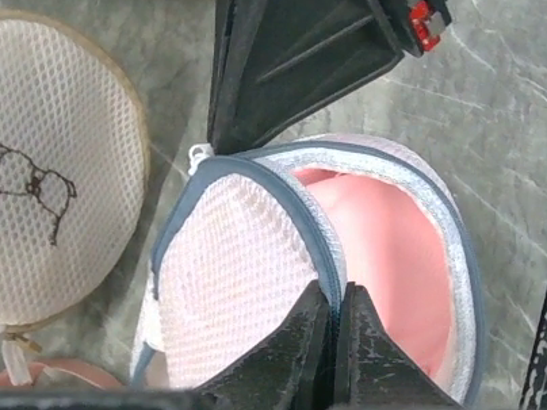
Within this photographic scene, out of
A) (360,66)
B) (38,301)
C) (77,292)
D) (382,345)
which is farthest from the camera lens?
(77,292)

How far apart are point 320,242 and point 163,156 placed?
10.84 inches

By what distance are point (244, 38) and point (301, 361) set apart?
135 millimetres

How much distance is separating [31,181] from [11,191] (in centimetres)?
1.2

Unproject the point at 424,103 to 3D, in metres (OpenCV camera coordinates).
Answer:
(0.111, -0.075, 0.421)

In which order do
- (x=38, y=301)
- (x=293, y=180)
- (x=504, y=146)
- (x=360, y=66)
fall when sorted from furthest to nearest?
(x=504, y=146), (x=38, y=301), (x=360, y=66), (x=293, y=180)

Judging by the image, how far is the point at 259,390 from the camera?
0.08 meters

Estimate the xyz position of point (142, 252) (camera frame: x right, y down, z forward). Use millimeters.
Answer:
(-82, 31, 392)

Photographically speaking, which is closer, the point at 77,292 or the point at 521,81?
the point at 77,292

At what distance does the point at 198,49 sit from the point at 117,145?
4.24 inches

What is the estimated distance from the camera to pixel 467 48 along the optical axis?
0.43m

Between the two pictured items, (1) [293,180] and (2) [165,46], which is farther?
(2) [165,46]

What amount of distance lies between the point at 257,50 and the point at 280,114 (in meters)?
0.03

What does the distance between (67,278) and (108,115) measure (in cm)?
9.7

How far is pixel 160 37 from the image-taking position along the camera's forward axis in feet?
1.44

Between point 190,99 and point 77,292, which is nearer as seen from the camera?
point 77,292

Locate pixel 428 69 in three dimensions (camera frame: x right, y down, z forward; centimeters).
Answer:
(11.6, -10.2, 43.0)

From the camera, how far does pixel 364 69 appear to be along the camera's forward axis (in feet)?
0.72

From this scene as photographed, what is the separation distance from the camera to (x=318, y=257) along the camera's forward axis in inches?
5.87

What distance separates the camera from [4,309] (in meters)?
0.31

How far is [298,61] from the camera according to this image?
212 millimetres

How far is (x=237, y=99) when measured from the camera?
0.22 m

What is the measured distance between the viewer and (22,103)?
0.31m
